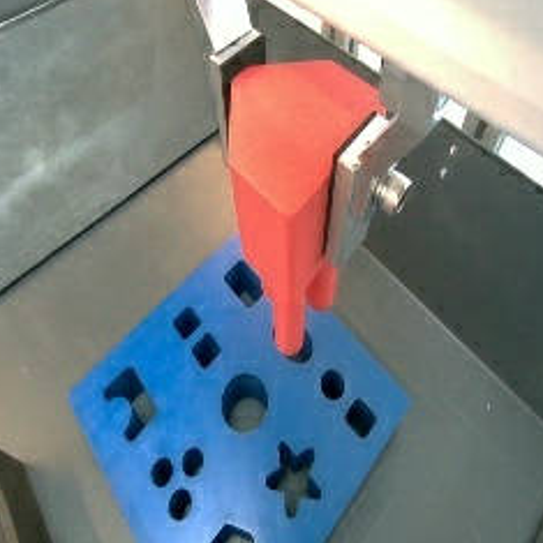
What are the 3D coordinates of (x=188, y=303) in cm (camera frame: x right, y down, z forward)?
(-8.7, 2.5, 37.7)

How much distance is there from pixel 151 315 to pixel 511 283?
352 mm

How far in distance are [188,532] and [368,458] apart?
15.4 cm

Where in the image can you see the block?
(190, 389)

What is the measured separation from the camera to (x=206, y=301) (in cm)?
37.7

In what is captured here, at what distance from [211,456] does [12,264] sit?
0.327 metres

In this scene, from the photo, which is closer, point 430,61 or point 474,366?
point 430,61

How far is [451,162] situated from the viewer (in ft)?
1.090

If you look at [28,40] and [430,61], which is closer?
[430,61]

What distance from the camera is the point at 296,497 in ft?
1.078

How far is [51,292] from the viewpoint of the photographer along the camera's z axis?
17.43 inches

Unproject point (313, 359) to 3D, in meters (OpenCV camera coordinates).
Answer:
(0.040, 0.063, 0.346)

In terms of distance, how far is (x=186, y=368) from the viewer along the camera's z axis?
1.130ft

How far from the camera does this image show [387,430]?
0.316m

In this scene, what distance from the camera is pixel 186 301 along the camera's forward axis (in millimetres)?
378

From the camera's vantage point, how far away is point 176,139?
54.1 centimetres

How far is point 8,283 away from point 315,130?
0.475 metres

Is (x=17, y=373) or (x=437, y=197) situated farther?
(x=17, y=373)
